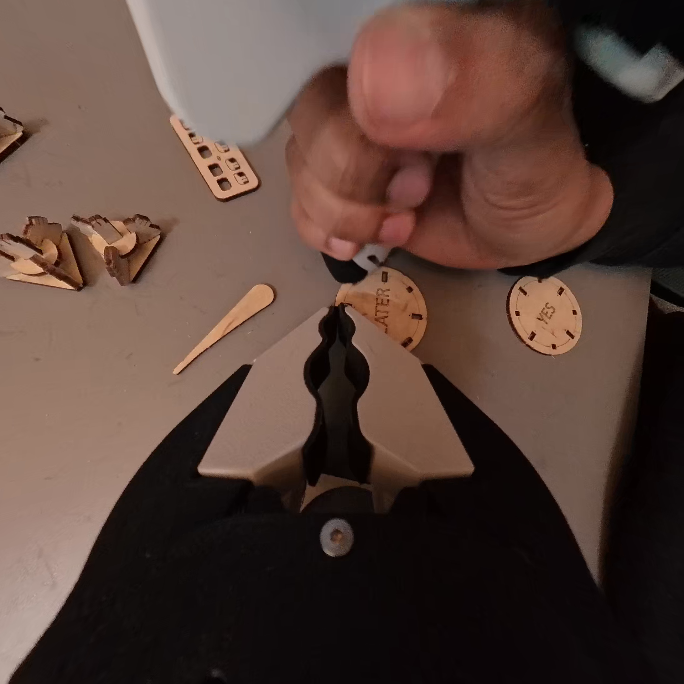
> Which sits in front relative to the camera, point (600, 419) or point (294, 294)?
Point (294, 294)
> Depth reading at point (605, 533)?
162 millimeters
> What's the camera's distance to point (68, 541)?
114 millimeters
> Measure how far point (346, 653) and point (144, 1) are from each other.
97 millimeters
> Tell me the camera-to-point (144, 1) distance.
43 millimeters
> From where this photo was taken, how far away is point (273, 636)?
40 millimeters
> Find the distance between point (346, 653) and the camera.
38 millimeters
